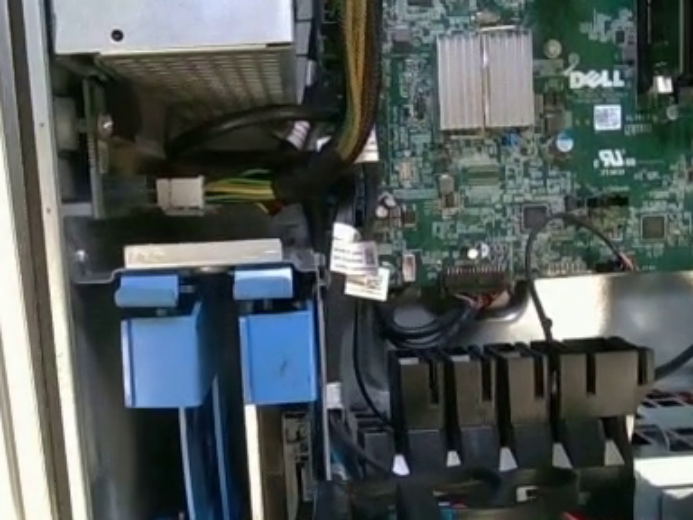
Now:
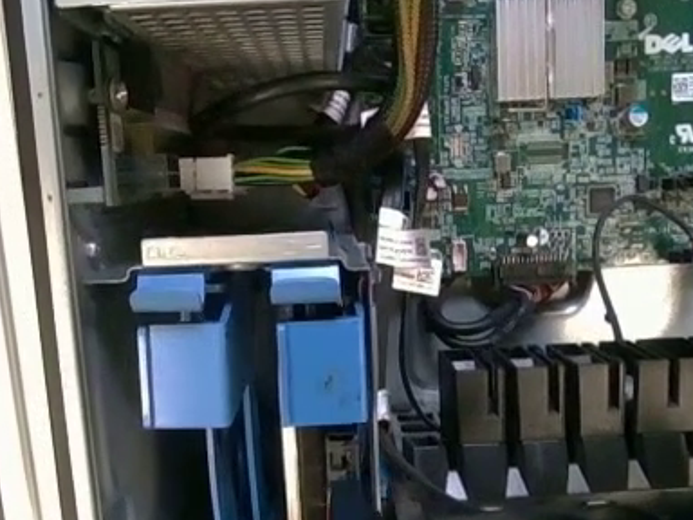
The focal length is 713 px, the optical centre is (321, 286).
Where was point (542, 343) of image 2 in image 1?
[480, 343]
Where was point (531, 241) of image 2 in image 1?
[472, 253]
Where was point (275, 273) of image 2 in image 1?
[237, 274]
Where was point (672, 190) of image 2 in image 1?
[597, 208]
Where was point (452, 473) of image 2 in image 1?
[398, 457]
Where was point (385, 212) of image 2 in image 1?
[338, 226]
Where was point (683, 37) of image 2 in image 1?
[602, 73]
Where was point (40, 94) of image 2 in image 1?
[42, 124]
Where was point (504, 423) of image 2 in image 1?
[444, 411]
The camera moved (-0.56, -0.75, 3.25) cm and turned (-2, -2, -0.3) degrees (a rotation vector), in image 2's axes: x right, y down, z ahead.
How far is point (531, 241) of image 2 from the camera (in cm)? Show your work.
Match in image 1: (472, 253)
Lens distortion: small
With the camera's turn undone = (472, 253) rotated by (2, 2, 0.3) degrees = (499, 229)
Disparity in x = 499 − 531 = -32 px
Pixels from centre = 499 − 321 = 178 px
Depth = (focal length × move right − pixels from centre × move ahead) / disparity = (713 × (-0.56) − 178 × 3.25) / (-32) = (-399.28 − 578.5) / (-32) = -977.78 / (-32) = 30.6 cm
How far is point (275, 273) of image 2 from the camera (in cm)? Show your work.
Match in image 1: (237, 274)
Lens distortion: small
With the camera's turn undone = (237, 274) rotated by (2, 2, 0.3) degrees = (262, 249)
Disparity in y = 249 − 273 = -24 px
Pixels from centre = 249 − 286 = -37 px
Depth = (focal length × move down − pixels from centre × move ahead) / disparity = (713 × (-0.75) − (-37) × 3.25) / (-24) = (-534.75 − (-120.25)) / (-24) = -414.5 / (-24) = 17.3 cm
